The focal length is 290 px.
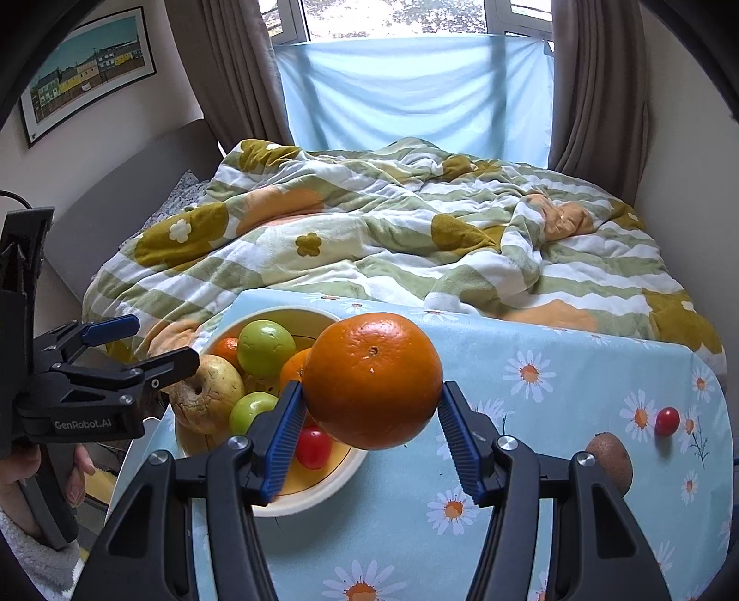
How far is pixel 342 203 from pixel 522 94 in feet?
3.38

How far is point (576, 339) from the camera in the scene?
248 mm

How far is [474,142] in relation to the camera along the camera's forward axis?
1.12m

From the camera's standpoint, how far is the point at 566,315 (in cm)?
43.5

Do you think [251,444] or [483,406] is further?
[483,406]

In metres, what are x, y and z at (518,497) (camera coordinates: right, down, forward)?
(0.035, 0.043, 0.050)

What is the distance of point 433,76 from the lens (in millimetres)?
919

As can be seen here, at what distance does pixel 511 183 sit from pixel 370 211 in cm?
49.5

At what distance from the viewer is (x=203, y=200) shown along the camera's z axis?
823 millimetres

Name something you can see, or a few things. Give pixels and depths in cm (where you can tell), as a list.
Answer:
- cherry tomato (668, 421)
- bowl (324, 486): 17.6 cm
- kiwi (608, 463)
- curtained window (416, 93)

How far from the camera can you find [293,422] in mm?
94

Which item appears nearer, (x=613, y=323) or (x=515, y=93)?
(x=613, y=323)

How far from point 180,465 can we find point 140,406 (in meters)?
0.05

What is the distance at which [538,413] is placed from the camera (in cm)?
21.0

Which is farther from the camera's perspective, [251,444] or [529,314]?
[529,314]

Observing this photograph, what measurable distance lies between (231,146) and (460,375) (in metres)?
1.59

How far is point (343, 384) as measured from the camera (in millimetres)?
94

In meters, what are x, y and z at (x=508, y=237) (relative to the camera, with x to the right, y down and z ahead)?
(0.308, -0.175, 0.561)
